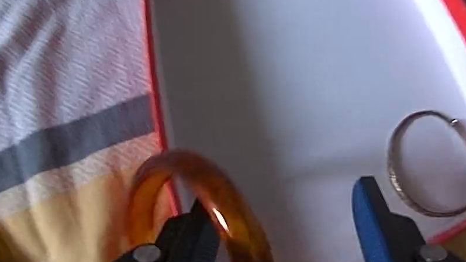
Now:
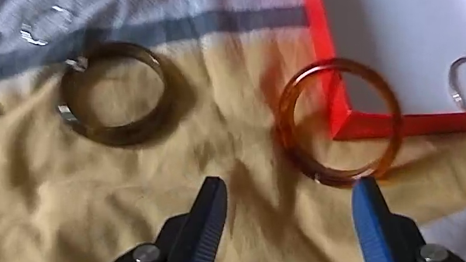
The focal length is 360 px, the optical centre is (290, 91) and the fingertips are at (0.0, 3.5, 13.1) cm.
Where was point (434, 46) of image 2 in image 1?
[365, 106]
